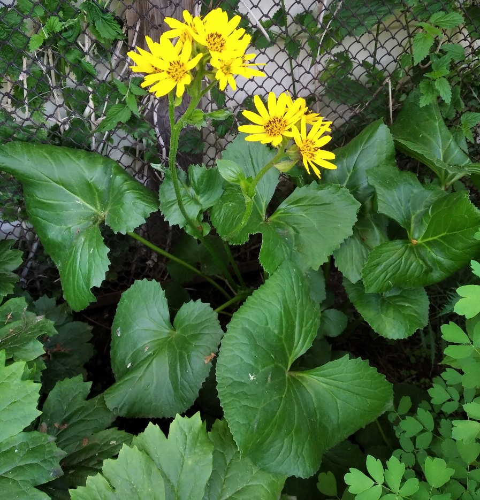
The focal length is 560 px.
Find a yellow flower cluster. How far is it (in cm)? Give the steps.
Pixel: (196, 53)
Opposite edges: (130, 67), (249, 41)
Apparent span = √((249 − 130)² + (67 − 41)²) = 122 px
True span ≈ 14.9 cm
Distance from the camera = focal length × true span ÷ apparent span = 560 × 14.9 ÷ 122 = 68.4 cm
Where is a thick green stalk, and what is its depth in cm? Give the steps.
Pixel: (176, 184)
Opposite edges: (168, 94), (234, 290)
Apparent span = √((234 − 168)² + (290 − 94)²) = 207 px
True span ≈ 28.2 cm
Distance from the camera = focal length × true span ÷ apparent span = 560 × 28.2 ÷ 207 = 76.3 cm
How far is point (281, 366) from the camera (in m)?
0.801
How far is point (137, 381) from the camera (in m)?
0.849
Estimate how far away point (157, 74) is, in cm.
67.4
